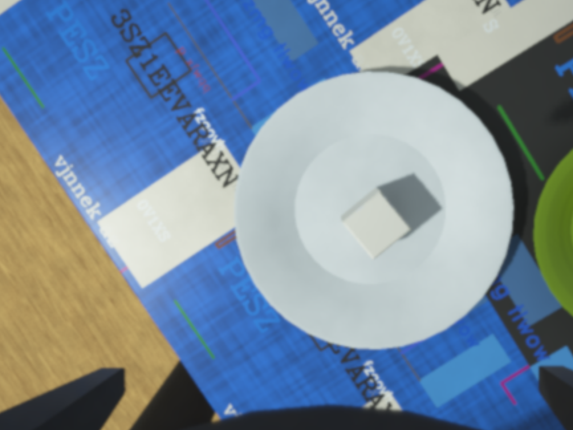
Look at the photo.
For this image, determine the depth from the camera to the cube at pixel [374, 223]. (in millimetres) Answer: 304 mm
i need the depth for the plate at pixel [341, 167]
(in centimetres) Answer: 33.4 cm
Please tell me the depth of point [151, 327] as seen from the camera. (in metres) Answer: 1.260 m
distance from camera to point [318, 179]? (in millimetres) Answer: 337 mm
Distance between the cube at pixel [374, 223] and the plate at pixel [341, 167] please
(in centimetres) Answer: 5.4 cm
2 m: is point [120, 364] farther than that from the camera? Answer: no
